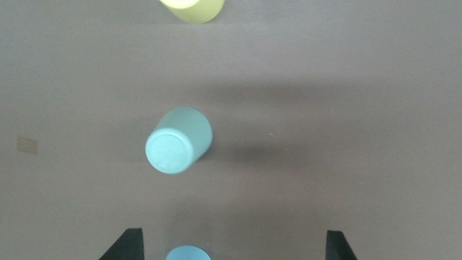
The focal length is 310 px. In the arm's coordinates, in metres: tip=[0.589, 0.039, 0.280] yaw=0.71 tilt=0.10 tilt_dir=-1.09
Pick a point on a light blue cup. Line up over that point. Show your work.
Light blue cup: pixel (180, 137)
Spot straight below the gripper: (253, 125)
Gap right in the picture ≈ -0.079 m
Gap up in the picture ≈ 0.006 m, ignoring height (the point only appears below the landing spot because of the viewpoint)
Picture right, in the arm's axes = (cos(yaw), sin(yaw)) = (cos(0.71), sin(0.71)) = (0.758, 0.652)
Picture up, in the arm's axes = (-sin(yaw), cos(yaw)) = (-0.652, 0.758)
Move = gap right × picture right + gap up × picture up = -0.079 × (0.758, 0.652) + 0.006 × (-0.652, 0.758) = (-0.064, -0.047) m
Goal = tip + move = (0.589, 0.039) + (-0.064, -0.047) = (0.525, -0.008) m
Distance to move = √((-0.064)² + (-0.047)²) = 0.079 m
Lined up to begin with (within 0.02 m)? 0.079 ≥ 0.02, so no
